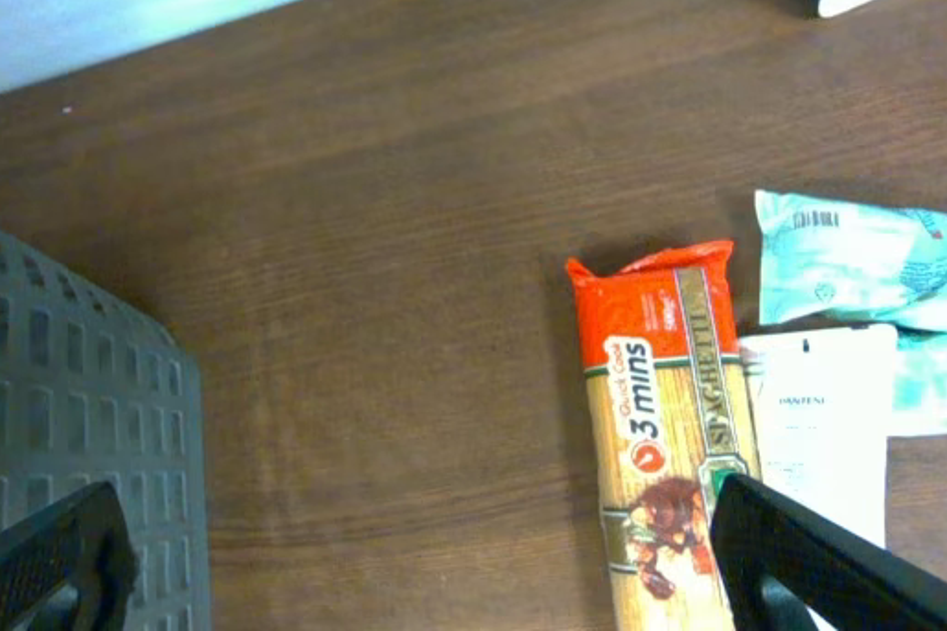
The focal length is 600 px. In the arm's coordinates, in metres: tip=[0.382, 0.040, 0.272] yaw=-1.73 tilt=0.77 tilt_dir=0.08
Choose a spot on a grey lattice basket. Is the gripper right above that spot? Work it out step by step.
Grey lattice basket: pixel (19, 389)
Going straight down, the gripper lands at: (522, 485)
Gap right in the picture ≈ -0.183 m
Gap up in the picture ≈ 0.035 m
Picture right, in the arm's axes = (cos(yaw), sin(yaw)) = (cos(-1.73), sin(-1.73)) = (-0.159, -0.987)
Picture up, in the arm's axes = (-sin(yaw), cos(yaw)) = (0.987, -0.159)
Move = gap right × picture right + gap up × picture up = -0.183 × (-0.159, -0.987) + 0.035 × (0.987, -0.159) = (0.064, 0.175) m
Target = tip + move = (0.382, 0.040) + (0.064, 0.175) = (0.446, 0.215) m
Distance to move = √(0.064² + 0.175²) = 0.186 m
Lined up (within 0.02 m)? 0.186 ≥ 0.02, so no
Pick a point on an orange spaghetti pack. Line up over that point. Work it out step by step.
Orange spaghetti pack: pixel (664, 374)
Going straight down, the gripper lands at: (522, 485)
Gap right in the picture ≈ 0.080 m
Gap up in the picture ≈ 0.059 m
Picture right, in the arm's axes = (cos(yaw), sin(yaw)) = (cos(-1.73), sin(-1.73)) = (-0.159, -0.987)
Picture up, in the arm's axes = (-sin(yaw), cos(yaw)) = (0.987, -0.159)
Move = gap right × picture right + gap up × picture up = 0.080 × (-0.159, -0.987) + 0.059 × (0.987, -0.159) = (0.046, -0.088) m
Target = tip + move = (0.382, 0.040) + (0.046, -0.088) = (0.428, -0.048) m
Distance to move = √(0.046² + (-0.088)²) = 0.099 m
Already lined up (within 0.02 m)? 0.099 ≥ 0.02, so no
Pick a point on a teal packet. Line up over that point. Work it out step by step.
Teal packet: pixel (868, 263)
Going straight down, the gripper lands at: (522, 485)
Gap right in the picture ≈ 0.191 m
Gap up in the picture ≈ 0.117 m
Picture right, in the arm's axes = (cos(yaw), sin(yaw)) = (cos(-1.73), sin(-1.73)) = (-0.159, -0.987)
Picture up, in the arm's axes = (-sin(yaw), cos(yaw)) = (0.987, -0.159)
Move = gap right × picture right + gap up × picture up = 0.191 × (-0.159, -0.987) + 0.117 × (0.987, -0.159) = (0.085, -0.207) m
Target = tip + move = (0.382, 0.040) + (0.085, -0.207) = (0.467, -0.167) m
Distance to move = √(0.085² + (-0.207)²) = 0.224 m
Already lined up (within 0.02 m)? 0.224 ≥ 0.02, so no
